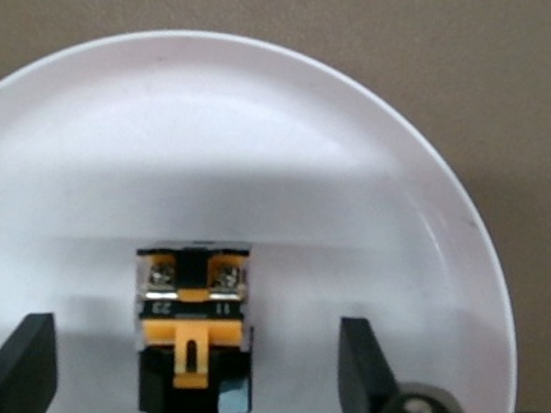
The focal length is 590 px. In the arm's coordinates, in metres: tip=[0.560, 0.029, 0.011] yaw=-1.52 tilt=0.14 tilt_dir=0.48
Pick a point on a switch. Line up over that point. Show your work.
Switch: at (190, 346)
Going straight down, the gripper lands at: (201, 340)
Offset right in the picture: about -0.001 m
Offset up in the picture: about 0.007 m
Picture right, in the arm's axes = (cos(yaw), sin(yaw)) = (cos(-1.52), sin(-1.52)) = (0.051, -0.999)
Picture up, in the arm's axes = (-sin(yaw), cos(yaw)) = (0.999, 0.051)
Move = offset right * picture right + offset up * picture up = -0.001 * (0.051, -0.999) + 0.007 * (0.999, 0.051) = (0.007, 0.001) m
Goal = tip + move = (0.560, 0.029) + (0.007, 0.001) = (0.567, 0.030) m
Length of the move = sqrt(0.007^2 + 0.001^2) = 0.007 m
Lined up before the move (within 0.02 m)? 0.007 < 0.02, so yes
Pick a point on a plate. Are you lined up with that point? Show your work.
Plate: at (190, 125)
Going straight down, the gripper lands at: (201, 340)
Offset right in the picture: about -0.004 m
Offset up in the picture: about 0.060 m
Picture right, in the arm's axes = (cos(yaw), sin(yaw)) = (cos(-1.52), sin(-1.52)) = (0.051, -0.999)
Picture up, in the arm's axes = (-sin(yaw), cos(yaw)) = (0.999, 0.051)
Move = offset right * picture right + offset up * picture up = -0.004 * (0.051, -0.999) + 0.060 * (0.999, 0.051) = (0.060, 0.007) m
Goal = tip + move = (0.560, 0.029) + (0.060, 0.007) = (0.620, 0.036) m
Length of the move = sqrt(0.060^2 + 0.007^2) = 0.060 m
Lined up (within 0.02 m)? 0.060 >= 0.02, so no
